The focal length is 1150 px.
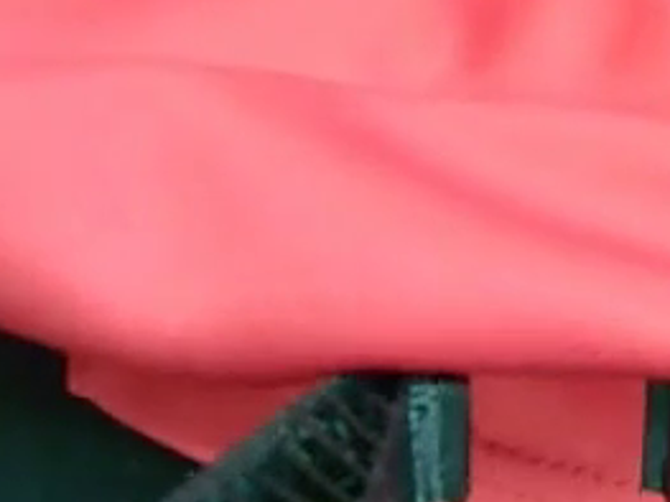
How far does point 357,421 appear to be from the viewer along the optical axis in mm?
115

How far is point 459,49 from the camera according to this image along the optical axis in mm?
131

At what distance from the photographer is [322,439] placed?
0.111m

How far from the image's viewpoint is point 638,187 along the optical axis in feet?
0.389

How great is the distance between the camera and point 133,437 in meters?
0.157

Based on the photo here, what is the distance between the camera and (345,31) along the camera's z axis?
5.19 inches

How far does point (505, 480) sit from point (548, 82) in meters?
0.051

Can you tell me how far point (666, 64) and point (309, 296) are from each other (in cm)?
4.8

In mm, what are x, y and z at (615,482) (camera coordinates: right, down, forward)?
(35, 29, 141)

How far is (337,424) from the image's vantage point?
11.5cm

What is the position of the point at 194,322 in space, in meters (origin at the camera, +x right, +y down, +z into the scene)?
(-0.014, 0.007, 0.122)

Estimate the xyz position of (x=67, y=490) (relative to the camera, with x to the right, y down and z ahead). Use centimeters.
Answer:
(-3.3, 3.0, 15.8)

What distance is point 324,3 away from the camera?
13.3 cm

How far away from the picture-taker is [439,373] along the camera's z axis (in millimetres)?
122
